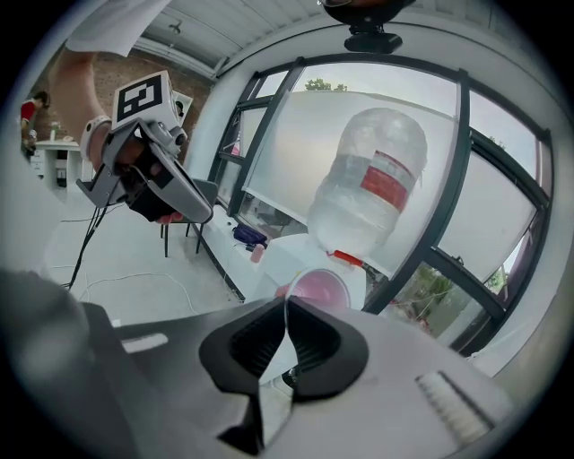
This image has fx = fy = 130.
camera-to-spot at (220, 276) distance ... 116.1 cm
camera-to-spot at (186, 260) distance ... 111.6 cm
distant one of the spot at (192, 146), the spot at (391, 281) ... the spot at (192, 146)
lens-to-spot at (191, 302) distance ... 80.7 cm
